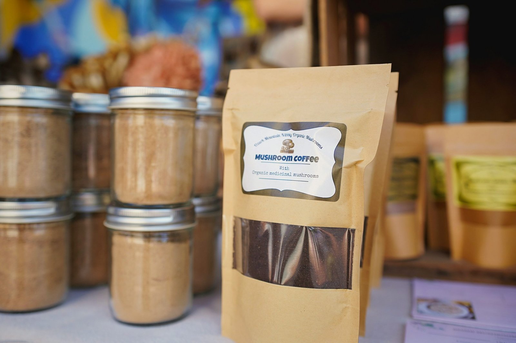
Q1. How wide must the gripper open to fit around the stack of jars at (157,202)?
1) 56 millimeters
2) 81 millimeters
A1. 2

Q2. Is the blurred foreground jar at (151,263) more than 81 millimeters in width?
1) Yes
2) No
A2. 2

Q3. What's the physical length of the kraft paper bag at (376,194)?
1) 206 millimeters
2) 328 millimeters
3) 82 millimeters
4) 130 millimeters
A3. 1

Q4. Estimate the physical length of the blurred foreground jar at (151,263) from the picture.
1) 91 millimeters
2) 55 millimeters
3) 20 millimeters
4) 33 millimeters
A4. 1

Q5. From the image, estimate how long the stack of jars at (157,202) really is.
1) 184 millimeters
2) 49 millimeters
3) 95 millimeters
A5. 1

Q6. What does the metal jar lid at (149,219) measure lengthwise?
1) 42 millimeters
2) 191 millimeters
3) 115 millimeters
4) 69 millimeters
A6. 4

